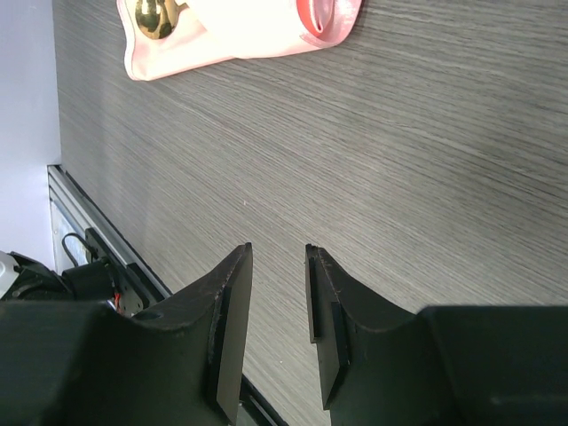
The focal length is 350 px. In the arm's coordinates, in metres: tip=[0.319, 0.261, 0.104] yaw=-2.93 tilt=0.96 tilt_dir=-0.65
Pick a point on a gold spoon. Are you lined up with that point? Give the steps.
Gold spoon: at (156, 15)
Where the gripper would land, going straight down: (378, 221)
Error right in the image: about -0.198 m
Error up in the image: about 0.152 m
Image right, in the arm's axes = (cos(yaw), sin(yaw)) = (cos(-2.93), sin(-2.93)) = (-0.978, -0.210)
Image up, in the arm's axes = (-sin(yaw), cos(yaw)) = (0.210, -0.978)
Move = error right * image right + error up * image up = -0.198 * (-0.978, -0.210) + 0.152 * (0.210, -0.978) = (0.226, -0.107) m
Target = tip + move = (0.319, 0.261) + (0.226, -0.107) = (0.545, 0.154) m
Distance to move = sqrt(0.226^2 + (-0.107)^2) = 0.250 m
Lined up (within 0.02 m)? 0.250 >= 0.02, so no
